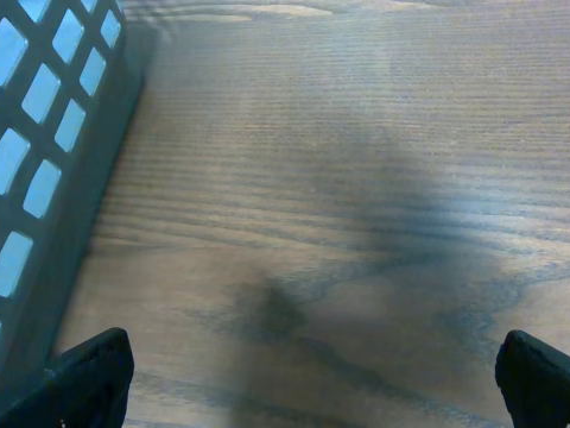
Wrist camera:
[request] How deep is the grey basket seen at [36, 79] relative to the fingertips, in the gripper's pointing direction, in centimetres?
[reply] The grey basket seen at [36, 79] is 10 cm ahead.
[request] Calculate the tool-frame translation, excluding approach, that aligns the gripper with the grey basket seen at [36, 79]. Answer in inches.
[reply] The in-plane displacement from the gripper axis to the grey basket seen at [36, 79] amounts to 5 in to the left and 2 in up.
